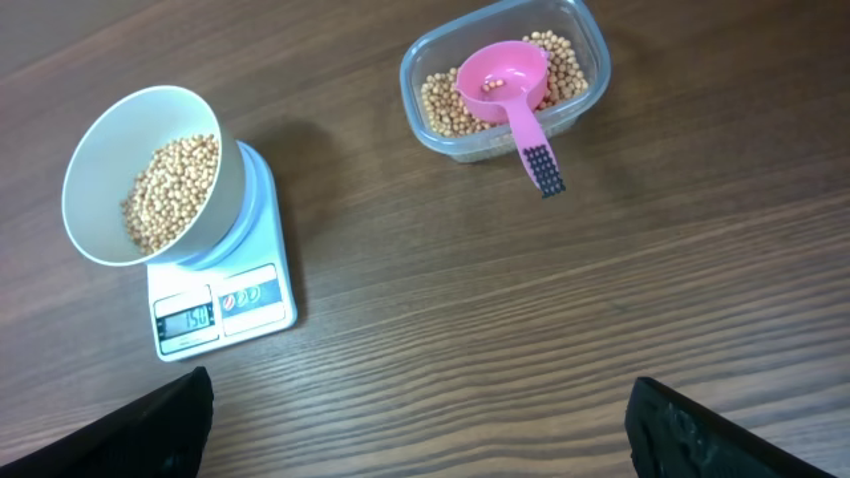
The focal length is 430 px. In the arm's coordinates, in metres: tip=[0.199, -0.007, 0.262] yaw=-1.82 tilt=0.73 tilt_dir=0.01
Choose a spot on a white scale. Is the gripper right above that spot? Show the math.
White scale: pixel (219, 294)
Spot straight below the gripper: (497, 367)
Error right in the image ~ -0.261 m
Error up in the image ~ 0.066 m
Image right, in the arm's axes = (cos(yaw), sin(yaw)) = (cos(-1.82), sin(-1.82)) = (-0.247, -0.969)
Image up, in the arm's axes = (-sin(yaw), cos(yaw)) = (0.969, -0.247)
Move = error right * image right + error up * image up = -0.261 * (-0.247, -0.969) + 0.066 * (0.969, -0.247) = (0.128, 0.237) m
New position = tip + move = (0.199, -0.007) + (0.128, 0.237) = (0.327, 0.230) m
Length of the move = sqrt(0.128**2 + 0.237**2) = 0.269 m
Lined up (within 0.02 m)? 0.269 >= 0.02, so no
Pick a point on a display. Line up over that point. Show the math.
Display: pixel (187, 320)
Spot straight below the gripper: (497, 367)
Error right in the image ~ -0.296 m
Error up in the image ~ 0.040 m
Image right, in the arm's axes = (cos(yaw), sin(yaw)) = (cos(-1.82), sin(-1.82)) = (-0.247, -0.969)
Image up, in the arm's axes = (-sin(yaw), cos(yaw)) = (0.969, -0.247)
Move = error right * image right + error up * image up = -0.296 * (-0.247, -0.969) + 0.040 * (0.969, -0.247) = (0.112, 0.277) m
New position = tip + move = (0.199, -0.007) + (0.112, 0.277) = (0.311, 0.270) m
Length of the move = sqrt(0.112**2 + 0.277**2) = 0.299 m
Lined up already (within 0.02 m)? 0.299 >= 0.02, so no
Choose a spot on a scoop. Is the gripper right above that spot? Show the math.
Scoop: pixel (509, 64)
Spot straight below the gripper: (497, 367)
Error right in the image ~ 0.024 m
Error up in the image ~ 0.255 m
Image right, in the arm's axes = (cos(yaw), sin(yaw)) = (cos(-1.82), sin(-1.82)) = (-0.247, -0.969)
Image up, in the arm's axes = (-sin(yaw), cos(yaw)) = (0.969, -0.247)
Move = error right * image right + error up * image up = 0.024 * (-0.247, -0.969) + 0.255 * (0.969, -0.247) = (0.241, -0.086) m
New position = tip + move = (0.199, -0.007) + (0.241, -0.086) = (0.440, -0.093) m
Length of the move = sqrt(0.241**2 + (-0.086)**2) = 0.256 m
Lined up (within 0.02 m)? 0.256 >= 0.02, so no
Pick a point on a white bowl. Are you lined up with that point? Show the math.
White bowl: pixel (164, 113)
Spot straight below the gripper: (497, 367)
Error right in the image ~ -0.305 m
Error up in the image ~ 0.234 m
Image right, in the arm's axes = (cos(yaw), sin(yaw)) = (cos(-1.82), sin(-1.82)) = (-0.247, -0.969)
Image up, in the arm's axes = (-sin(yaw), cos(yaw)) = (0.969, -0.247)
Move = error right * image right + error up * image up = -0.305 * (-0.247, -0.969) + 0.234 * (0.969, -0.247) = (0.302, 0.238) m
New position = tip + move = (0.199, -0.007) + (0.302, 0.238) = (0.501, 0.231) m
Length of the move = sqrt(0.302**2 + 0.238**2) = 0.385 m
Lined up (within 0.02 m)? 0.385 >= 0.02, so no
